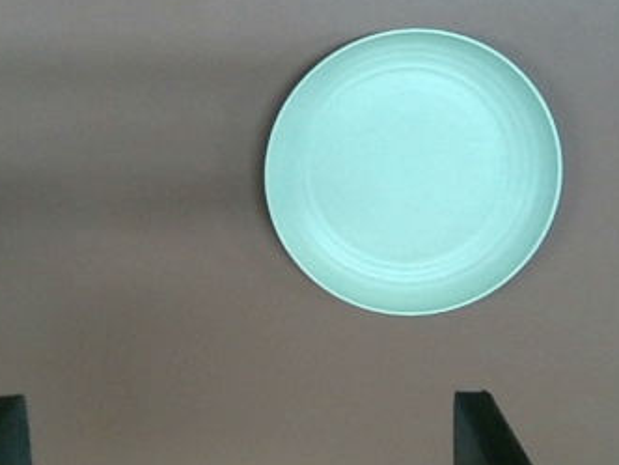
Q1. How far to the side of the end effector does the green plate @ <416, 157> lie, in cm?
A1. Roughly 11.4 centimeters right.

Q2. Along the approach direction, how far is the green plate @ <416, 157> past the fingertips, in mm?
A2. Close to 403 millimeters.

